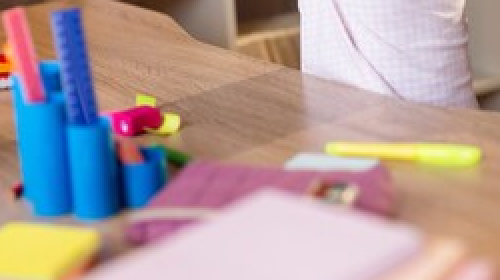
Query: What is the depth separation between point (69,29) and point (499,33), the farther of the two (metres)? Just the number.
Result: 2.30
Query: What is the depth separation between the notebook cover @ (237,271) and the pen @ (411,153), the farther of the two (metres)? Just the number.
Result: 0.36
Query: Compute the depth of point (51,163) in camera coordinates. Report lengths in metres. Just the number.
Result: 1.53
Query: What's the z-distance of point (483,213) from the camera (metres)? Just the number.
Result: 1.48
